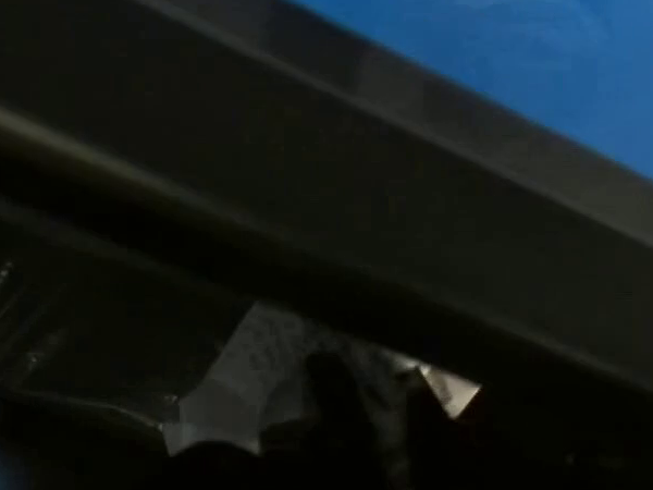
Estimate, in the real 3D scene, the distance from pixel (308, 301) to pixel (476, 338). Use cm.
approx 2 cm

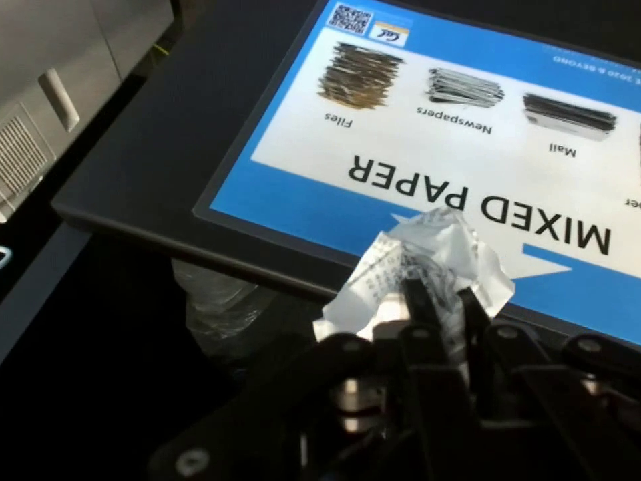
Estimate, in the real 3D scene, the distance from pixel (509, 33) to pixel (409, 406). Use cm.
approx 34 cm

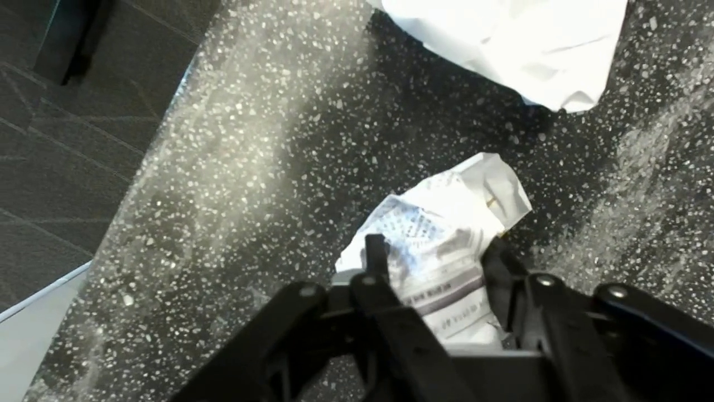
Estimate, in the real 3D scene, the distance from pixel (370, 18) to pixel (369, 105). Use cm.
approx 4 cm

